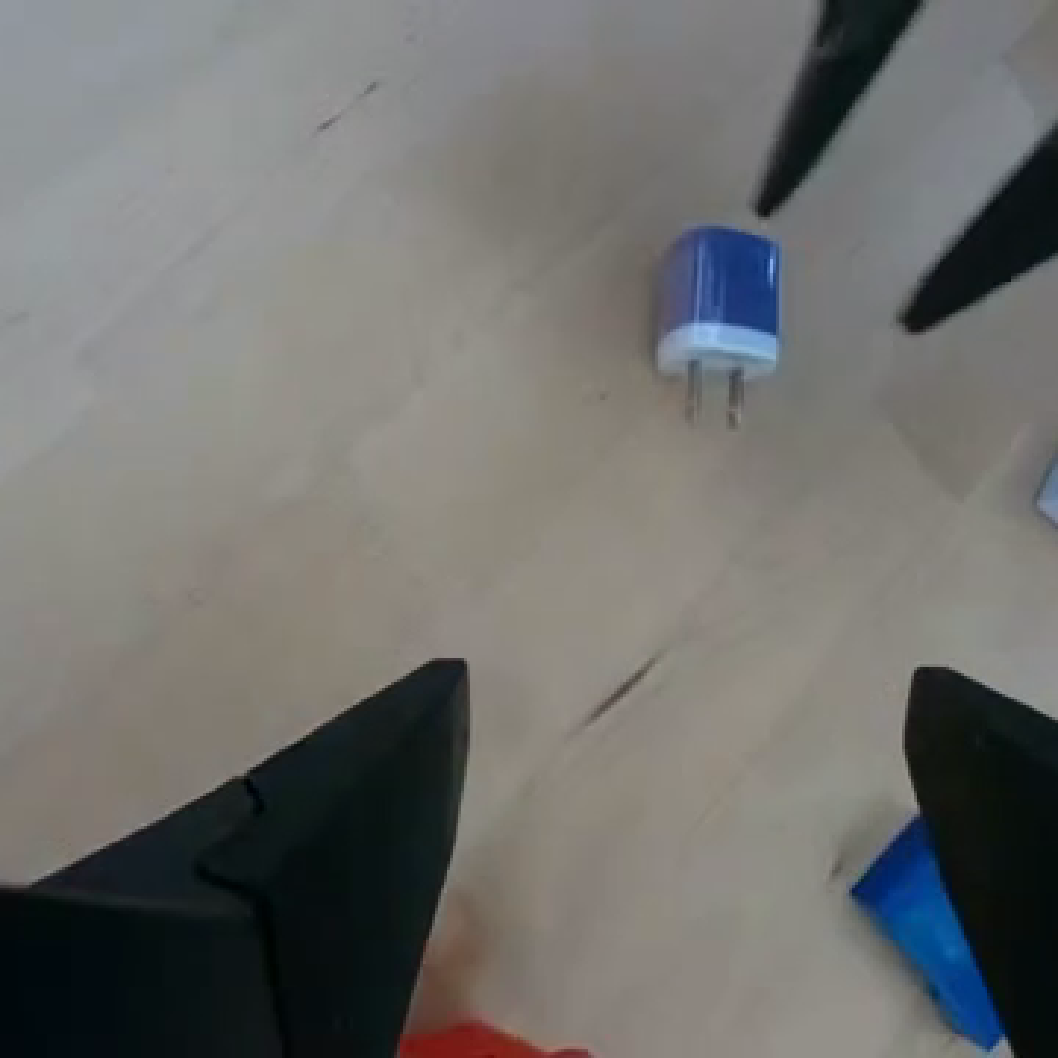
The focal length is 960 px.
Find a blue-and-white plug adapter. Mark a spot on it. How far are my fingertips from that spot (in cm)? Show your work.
Where the fingertips would meet: at (684, 705), depth ≈ 11.0 cm
Blue-and-white plug adapter: at (721, 260), depth ≈ 25.4 cm
Forward = object depth − fingertip depth = 25.4 − 11.0 = 14.4 cm
Right of the fingertips ≈ 2.3 cm
Down from the fingertips ≈ -9.3 cm
Distance = √(forward² + right² + down²) = √(14.4² + 2.3² + (-9.3)²) = 17.3 cm
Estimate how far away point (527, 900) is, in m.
0.252
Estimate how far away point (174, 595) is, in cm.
22.8
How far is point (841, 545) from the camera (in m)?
0.294
